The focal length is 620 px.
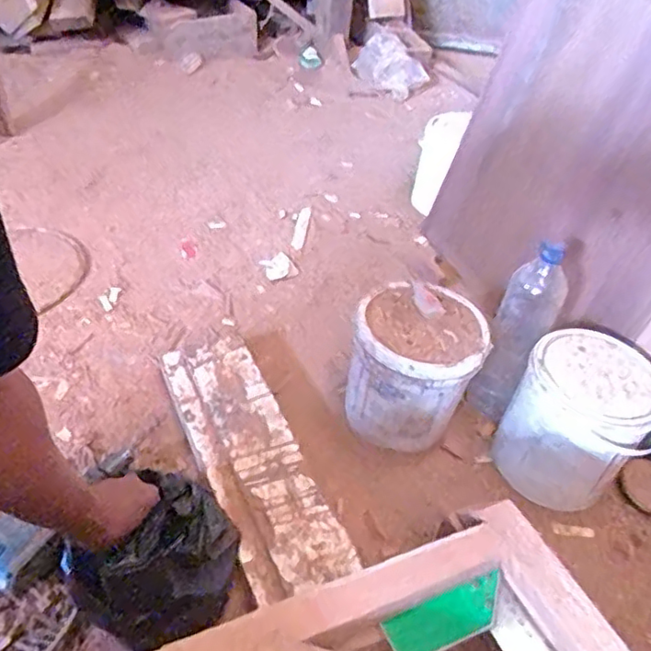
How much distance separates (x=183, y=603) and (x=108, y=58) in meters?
2.049

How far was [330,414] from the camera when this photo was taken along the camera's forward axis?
1.005m

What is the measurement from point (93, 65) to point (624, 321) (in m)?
1.969

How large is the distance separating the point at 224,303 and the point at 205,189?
1.638ft

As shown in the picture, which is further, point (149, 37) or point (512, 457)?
point (149, 37)

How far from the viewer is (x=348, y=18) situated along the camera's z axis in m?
2.500

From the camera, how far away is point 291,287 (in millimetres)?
1273

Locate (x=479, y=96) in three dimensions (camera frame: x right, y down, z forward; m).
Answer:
(0.540, -0.805, 2.189)

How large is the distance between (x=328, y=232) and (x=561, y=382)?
78.8cm

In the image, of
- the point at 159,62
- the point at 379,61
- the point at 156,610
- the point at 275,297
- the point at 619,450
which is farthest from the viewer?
the point at 379,61

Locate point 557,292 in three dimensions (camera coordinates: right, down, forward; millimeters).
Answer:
(329, -46, 883)

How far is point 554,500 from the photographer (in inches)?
36.36

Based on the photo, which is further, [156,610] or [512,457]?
[512,457]

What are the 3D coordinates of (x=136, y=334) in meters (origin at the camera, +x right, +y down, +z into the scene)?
(-0.330, 0.015, 1.089)

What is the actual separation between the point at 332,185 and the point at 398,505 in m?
1.058

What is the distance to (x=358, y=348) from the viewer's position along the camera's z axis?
856 millimetres

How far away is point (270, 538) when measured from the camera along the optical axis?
0.760 meters

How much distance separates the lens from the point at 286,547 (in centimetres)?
75.2

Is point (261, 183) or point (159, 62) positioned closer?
point (261, 183)

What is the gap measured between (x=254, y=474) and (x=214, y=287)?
0.484 m

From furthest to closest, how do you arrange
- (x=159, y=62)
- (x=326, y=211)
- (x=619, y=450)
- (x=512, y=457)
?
1. (x=159, y=62)
2. (x=326, y=211)
3. (x=512, y=457)
4. (x=619, y=450)

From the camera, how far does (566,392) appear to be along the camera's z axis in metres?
0.854

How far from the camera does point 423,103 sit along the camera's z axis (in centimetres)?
228.4
